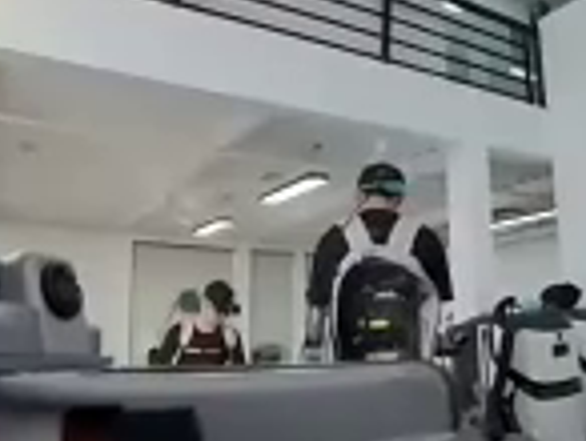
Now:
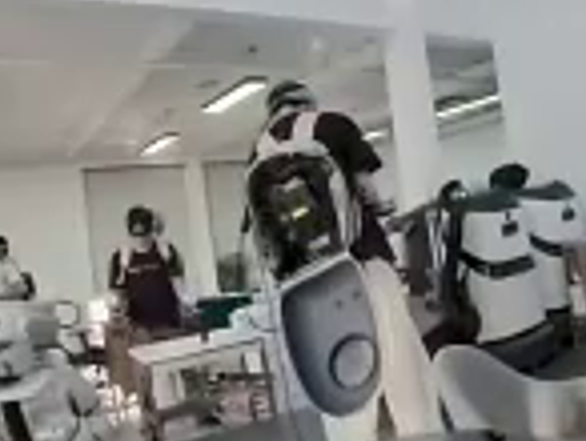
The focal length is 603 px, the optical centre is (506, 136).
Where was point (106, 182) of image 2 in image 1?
[154, 255]
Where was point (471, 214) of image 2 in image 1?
[523, 331]
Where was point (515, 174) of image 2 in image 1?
[568, 293]
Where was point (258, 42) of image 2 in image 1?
[325, 140]
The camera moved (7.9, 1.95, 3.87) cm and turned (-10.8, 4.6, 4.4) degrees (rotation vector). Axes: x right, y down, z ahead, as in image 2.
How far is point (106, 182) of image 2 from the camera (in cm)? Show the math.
Same point in image 1: (154, 255)
Lens distortion: too large to triangulate
Depth ~ 633.1 cm
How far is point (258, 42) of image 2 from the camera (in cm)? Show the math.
Same point in image 1: (325, 140)
Lens distortion: too large to triangulate
Depth ~ 411.9 cm
